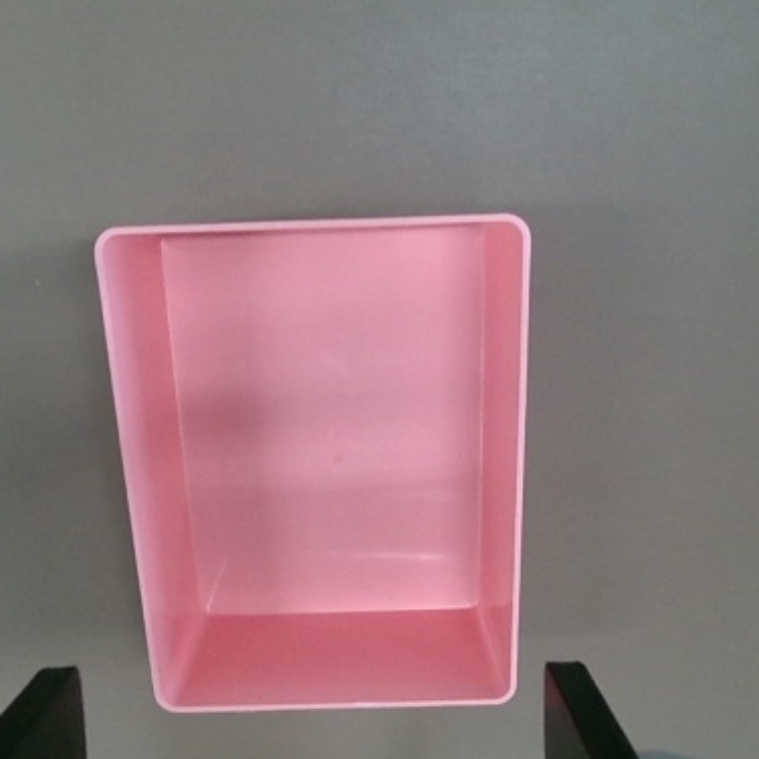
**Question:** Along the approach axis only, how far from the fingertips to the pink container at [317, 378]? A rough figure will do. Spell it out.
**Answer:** forty centimetres

